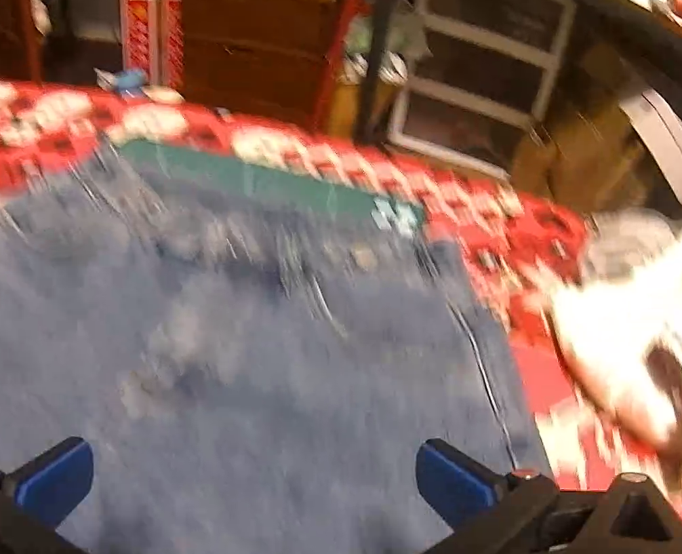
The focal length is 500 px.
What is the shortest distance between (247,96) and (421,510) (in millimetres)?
1443

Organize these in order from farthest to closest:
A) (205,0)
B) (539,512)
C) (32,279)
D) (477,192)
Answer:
1. (205,0)
2. (477,192)
3. (32,279)
4. (539,512)

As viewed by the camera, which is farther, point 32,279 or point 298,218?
point 298,218

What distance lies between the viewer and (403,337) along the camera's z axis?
12.22 inches

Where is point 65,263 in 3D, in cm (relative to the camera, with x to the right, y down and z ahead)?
(-18.3, -1.2, 30.1)

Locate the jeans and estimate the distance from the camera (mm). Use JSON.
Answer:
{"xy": [246, 364], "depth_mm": 272}

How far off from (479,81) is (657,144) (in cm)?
58.8

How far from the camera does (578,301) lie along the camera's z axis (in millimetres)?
351

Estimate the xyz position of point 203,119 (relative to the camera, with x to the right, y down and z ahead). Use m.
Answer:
(-0.143, -0.173, 0.512)

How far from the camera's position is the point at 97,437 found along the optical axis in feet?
0.721

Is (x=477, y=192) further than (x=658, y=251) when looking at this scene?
Yes

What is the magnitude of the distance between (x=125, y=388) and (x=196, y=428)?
1.81 inches

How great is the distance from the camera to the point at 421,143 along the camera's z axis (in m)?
1.592

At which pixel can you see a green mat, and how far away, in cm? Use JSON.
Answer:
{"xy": [253, 181], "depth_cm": 42.9}

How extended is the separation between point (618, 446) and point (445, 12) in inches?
54.11

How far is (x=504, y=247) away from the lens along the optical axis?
0.429 meters

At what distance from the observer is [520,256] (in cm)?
42.2

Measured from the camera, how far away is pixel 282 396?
0.858 feet

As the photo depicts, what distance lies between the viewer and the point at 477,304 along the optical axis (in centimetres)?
34.6
